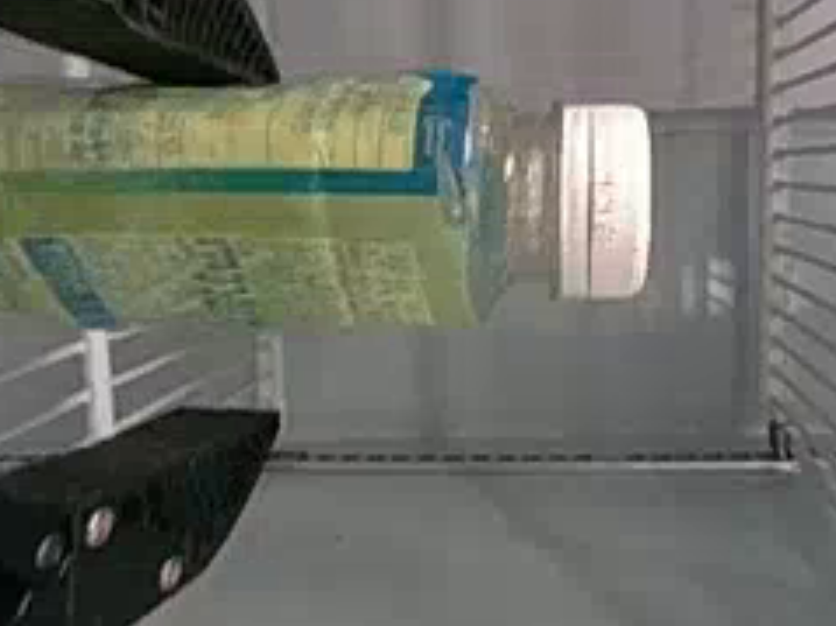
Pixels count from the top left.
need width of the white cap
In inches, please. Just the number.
0.7
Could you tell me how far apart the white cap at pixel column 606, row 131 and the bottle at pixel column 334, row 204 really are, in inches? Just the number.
2.1
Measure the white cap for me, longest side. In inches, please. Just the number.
1.5
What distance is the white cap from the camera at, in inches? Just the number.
5.9
